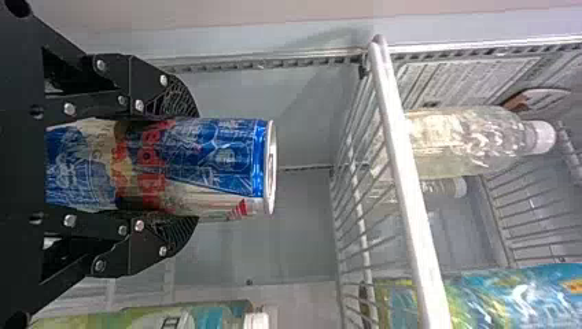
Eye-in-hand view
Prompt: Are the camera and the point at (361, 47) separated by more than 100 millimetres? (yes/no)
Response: yes

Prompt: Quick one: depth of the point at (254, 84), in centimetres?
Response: around 30.2 centimetres

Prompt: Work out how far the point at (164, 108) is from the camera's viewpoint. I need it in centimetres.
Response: around 14.9 centimetres

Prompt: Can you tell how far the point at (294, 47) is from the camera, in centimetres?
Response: around 26.2 centimetres

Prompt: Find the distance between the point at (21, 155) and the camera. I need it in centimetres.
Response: around 8.0 centimetres

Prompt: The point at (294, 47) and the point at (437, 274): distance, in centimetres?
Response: around 20.7 centimetres

